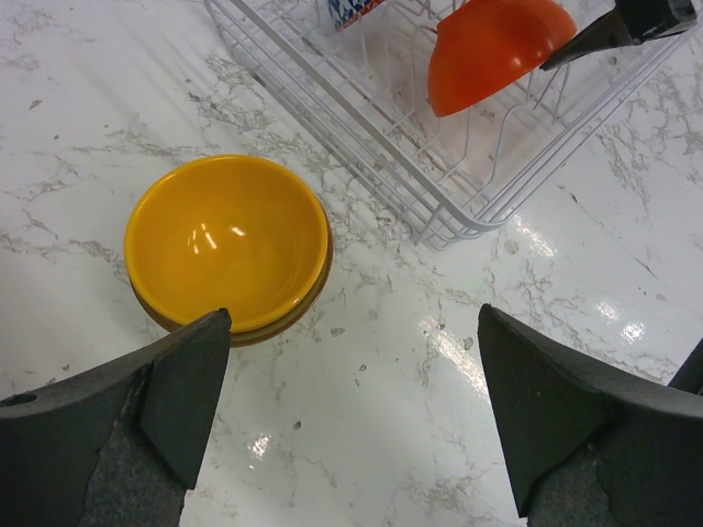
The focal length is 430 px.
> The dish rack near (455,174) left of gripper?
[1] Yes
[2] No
[2]
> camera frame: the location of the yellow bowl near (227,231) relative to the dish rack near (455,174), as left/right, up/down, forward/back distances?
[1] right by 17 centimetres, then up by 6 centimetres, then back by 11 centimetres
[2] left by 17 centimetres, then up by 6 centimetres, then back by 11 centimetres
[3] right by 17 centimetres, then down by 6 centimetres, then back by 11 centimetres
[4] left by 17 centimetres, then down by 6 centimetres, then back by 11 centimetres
[4]
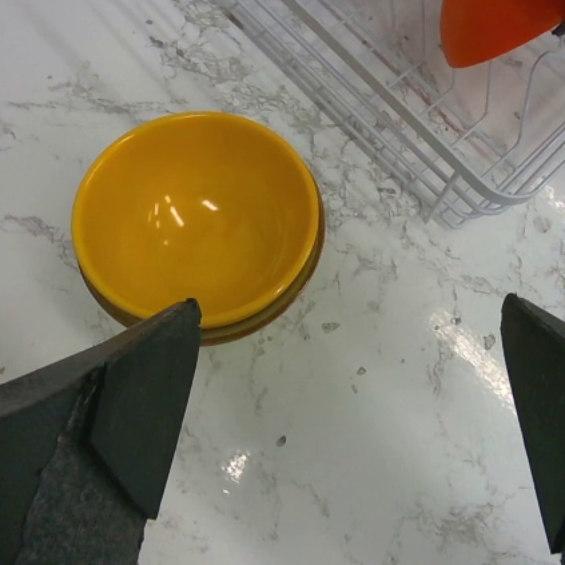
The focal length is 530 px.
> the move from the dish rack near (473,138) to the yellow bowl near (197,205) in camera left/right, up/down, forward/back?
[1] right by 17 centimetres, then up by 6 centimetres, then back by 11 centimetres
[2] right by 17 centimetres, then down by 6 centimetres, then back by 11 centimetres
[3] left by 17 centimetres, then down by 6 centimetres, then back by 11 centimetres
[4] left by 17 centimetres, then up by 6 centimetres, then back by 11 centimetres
[3]
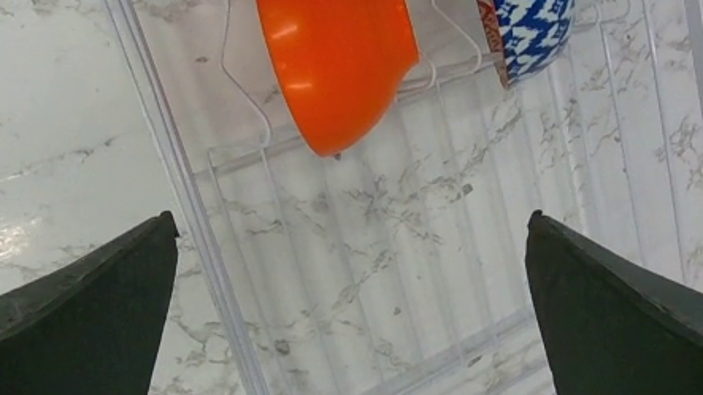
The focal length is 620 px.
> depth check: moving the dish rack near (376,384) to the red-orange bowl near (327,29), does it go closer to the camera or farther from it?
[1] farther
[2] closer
[2]
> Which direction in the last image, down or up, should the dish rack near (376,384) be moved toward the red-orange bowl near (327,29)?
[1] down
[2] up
[2]
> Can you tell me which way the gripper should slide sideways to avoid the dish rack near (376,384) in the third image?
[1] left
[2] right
[1]
